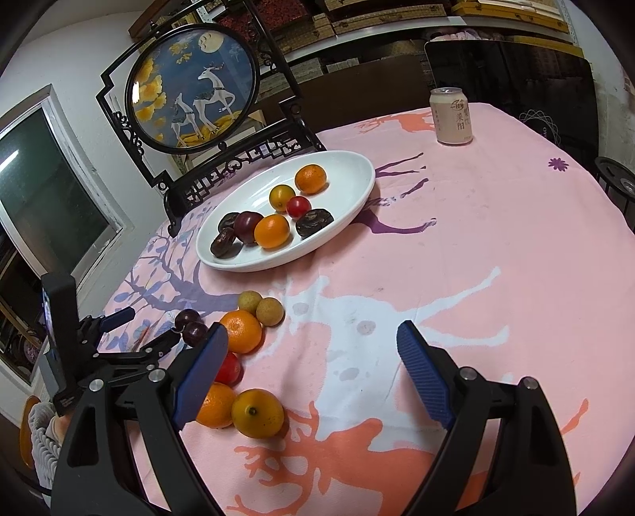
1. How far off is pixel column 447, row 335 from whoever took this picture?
143 mm.
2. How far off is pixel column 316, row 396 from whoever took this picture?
149 mm.
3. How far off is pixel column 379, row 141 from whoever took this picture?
412 mm.
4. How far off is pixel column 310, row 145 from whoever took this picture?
504 mm.
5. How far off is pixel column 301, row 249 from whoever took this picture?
220 mm.
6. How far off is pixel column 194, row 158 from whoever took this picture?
1312 mm.
